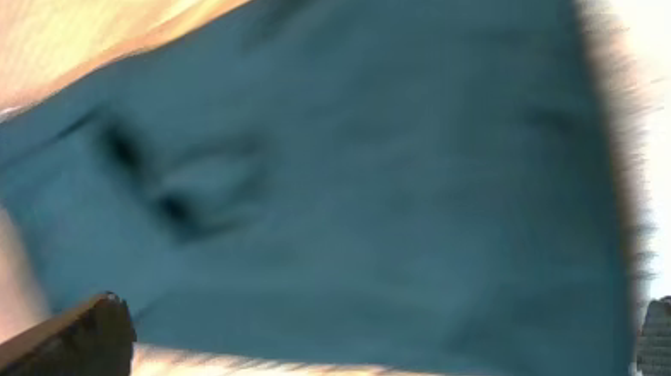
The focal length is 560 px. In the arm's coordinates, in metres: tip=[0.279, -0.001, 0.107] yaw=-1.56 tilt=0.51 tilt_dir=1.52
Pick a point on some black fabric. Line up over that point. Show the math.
Black fabric: at (319, 176)
Going straight down, the gripper lands at: (550, 111)
Error right in the image: about -0.099 m
Error up in the image: about -0.052 m
Image right, in the arm's axes = (cos(yaw), sin(yaw)) = (cos(-1.56), sin(-1.56)) = (0.011, -1.000)
Image up, in the arm's axes = (-sin(yaw), cos(yaw)) = (1.000, 0.011)
Move = error right * image right + error up * image up = -0.099 * (0.011, -1.000) + (-0.052) * (1.000, 0.011) = (-0.053, 0.098) m
Target = tip + move = (0.279, -0.001) + (-0.053, 0.098) = (0.226, 0.097) m
Distance to move = sqrt((-0.053)^2 + 0.098^2) = 0.111 m
Lined up to begin with (within 0.02 m)? 0.111 >= 0.02, so no
